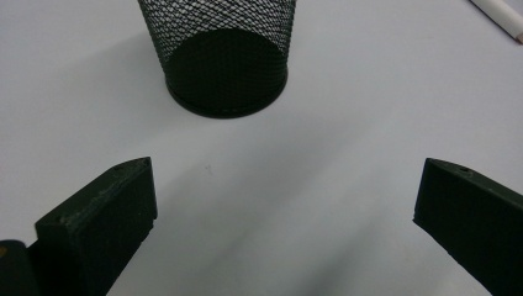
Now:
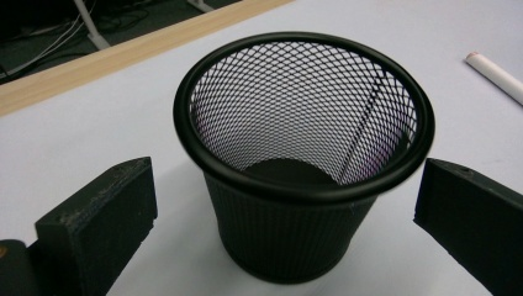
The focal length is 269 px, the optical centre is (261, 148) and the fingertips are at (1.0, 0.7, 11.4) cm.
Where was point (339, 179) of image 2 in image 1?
[277, 42]
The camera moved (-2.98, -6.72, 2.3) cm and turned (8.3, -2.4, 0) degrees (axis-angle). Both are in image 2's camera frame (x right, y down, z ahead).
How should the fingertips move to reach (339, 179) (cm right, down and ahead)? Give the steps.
In image 1: (277, 42)
Lens distortion: small
Corrected for the turn = (277, 42) rotated by (-8.3, 2.4, 0) degrees = (287, 85)
Shift in y = 85 − 179 = -94 px
Pixels from centre = 85 − 148 = -63 px
Depth = (focal length × move down − pixels from centre × move ahead) / shift = (269 × (-6.72) − (-63) × 2.3) / (-94) = (-1807.68 − (-144.9)) / (-94) = -1662.78 / (-94) = 17.7 cm
Right of the camera = (x − centre x) × depth / focal length = (339 − 261) × 17.7 / 269 = 5.1 cm
Down from the camera = (y − centre y) × depth / focal length = (179 − 148) × 17.7 / 269 = 2.0 cm
From the fingertips = (right, down, depth) − fingertips = (5.1, 2.0, 17.7) − (1.0, 0.7, 11.4) = (4.1, 1.3, 6.3) cm
Between the fingers? no
